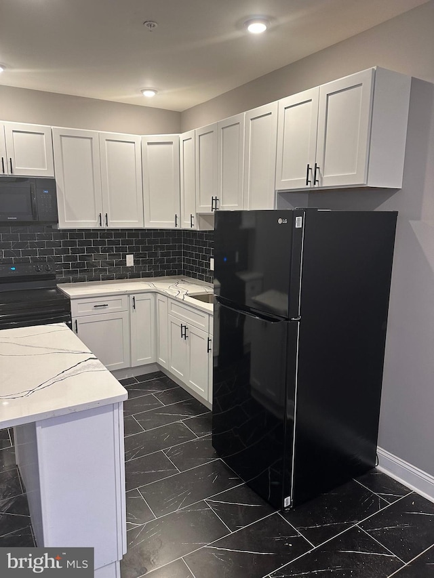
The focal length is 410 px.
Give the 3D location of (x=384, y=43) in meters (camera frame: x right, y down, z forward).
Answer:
(0.95, -1.40, 2.35)

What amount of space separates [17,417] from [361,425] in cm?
195

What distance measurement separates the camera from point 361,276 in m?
2.31

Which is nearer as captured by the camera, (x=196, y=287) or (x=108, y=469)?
(x=108, y=469)

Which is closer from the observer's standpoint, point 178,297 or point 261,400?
point 261,400

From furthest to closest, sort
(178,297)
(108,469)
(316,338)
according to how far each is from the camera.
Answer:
(178,297) > (316,338) > (108,469)

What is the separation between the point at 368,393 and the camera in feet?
8.28

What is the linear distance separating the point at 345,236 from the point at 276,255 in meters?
0.40

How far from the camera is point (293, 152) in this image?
2.56 metres

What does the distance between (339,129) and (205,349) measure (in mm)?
1826

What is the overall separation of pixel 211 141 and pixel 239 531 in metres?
2.76

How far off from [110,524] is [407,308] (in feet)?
6.27

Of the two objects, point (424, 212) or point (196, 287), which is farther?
point (196, 287)

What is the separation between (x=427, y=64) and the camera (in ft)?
7.13

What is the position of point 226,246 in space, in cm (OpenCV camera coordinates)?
(6, -26, 252)

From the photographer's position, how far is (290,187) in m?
2.60

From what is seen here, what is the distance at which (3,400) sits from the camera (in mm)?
1498

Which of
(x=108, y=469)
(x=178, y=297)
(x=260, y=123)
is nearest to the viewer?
(x=108, y=469)

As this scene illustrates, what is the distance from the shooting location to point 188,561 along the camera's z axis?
6.32ft

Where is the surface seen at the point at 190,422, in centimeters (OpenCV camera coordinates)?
(-21, 104, 321)

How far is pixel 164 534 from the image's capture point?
2.09 metres

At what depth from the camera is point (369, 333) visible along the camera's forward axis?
244cm

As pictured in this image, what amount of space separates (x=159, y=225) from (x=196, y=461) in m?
2.24
